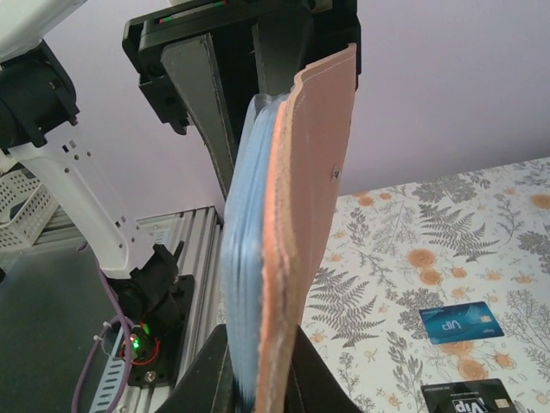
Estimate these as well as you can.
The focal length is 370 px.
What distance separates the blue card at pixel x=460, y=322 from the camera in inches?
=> 18.6 inches
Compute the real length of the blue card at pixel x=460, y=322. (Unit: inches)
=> 3.4 inches
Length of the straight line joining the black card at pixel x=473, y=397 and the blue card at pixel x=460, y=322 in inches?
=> 3.9 inches
